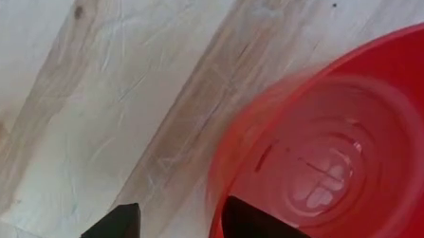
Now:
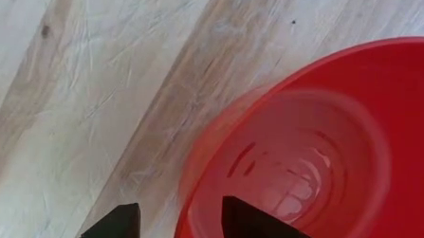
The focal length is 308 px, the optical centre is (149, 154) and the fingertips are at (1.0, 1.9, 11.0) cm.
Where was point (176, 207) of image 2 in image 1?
[205, 195]
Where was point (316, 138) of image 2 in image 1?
[352, 129]
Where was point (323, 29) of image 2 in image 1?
[366, 13]
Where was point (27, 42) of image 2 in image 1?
[59, 23]
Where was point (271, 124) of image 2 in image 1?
[306, 112]
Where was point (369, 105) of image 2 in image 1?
[412, 93]
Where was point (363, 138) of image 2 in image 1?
[402, 129]
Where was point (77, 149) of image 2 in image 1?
[106, 133]
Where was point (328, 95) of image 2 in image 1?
[368, 82]
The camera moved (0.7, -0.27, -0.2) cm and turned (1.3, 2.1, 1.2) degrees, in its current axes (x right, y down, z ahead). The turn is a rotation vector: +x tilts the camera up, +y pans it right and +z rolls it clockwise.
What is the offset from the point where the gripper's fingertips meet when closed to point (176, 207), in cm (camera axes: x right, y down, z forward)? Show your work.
Same point in image 1: (205, 195)
Lens distortion: small
With the camera's turn undone = (205, 195) rotated by (-1.3, -2.1, -1.2) degrees = (194, 201)
Disparity in x = 194 - 176 = 18 px
Pixels from centre = 194 - 149 = 45 px
Depth = (focal length × move right - pixels from centre × move ahead) / disparity = (308 × 0.7 - 45 × (-0.2)) / 18 = (215.6 - (-9)) / 18 = 224.6 / 18 = 12.5 cm
Right of the camera = (x - centre x) × depth / focal length = (176 - 149) × 12.5 / 308 = 1.1 cm
Down from the camera = (y - centre y) × depth / focal length = (207 - 154) × 12.5 / 308 = 2.2 cm
From the fingertips = (right, down, depth) - fingertips = (1.1, 2.2, 12.5) - (1.0, 1.9, 11.0) = (0.1, 0.3, 1.5) cm
Would closing now pinch that exact spot? maybe
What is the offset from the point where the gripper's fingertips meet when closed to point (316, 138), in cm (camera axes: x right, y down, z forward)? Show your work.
Same point in image 1: (352, 129)
Lens distortion: small
With the camera's turn undone = (352, 129) rotated by (-1.3, -2.1, -1.2) degrees = (335, 132)
Disparity in x = 335 - 316 = 19 px
Pixels from centre = 335 - 149 = 186 px
Depth = (focal length × move right - pixels from centre × move ahead) / disparity = (308 × 0.7 - 186 × (-0.2)) / 19 = (215.6 - (-37.2)) / 19 = 252.8 / 19 = 13.3 cm
Right of the camera = (x - centre x) × depth / focal length = (316 - 149) × 13.3 / 308 = 7.2 cm
Down from the camera = (y - centre y) × depth / focal length = (138 - 154) × 13.3 / 308 = -0.7 cm
From the fingertips = (right, down, depth) - fingertips = (7.2, -0.7, 13.3) - (1.0, 1.9, 11.0) = (6.2, -2.6, 2.3) cm
Would closing now pinch that exact spot? no
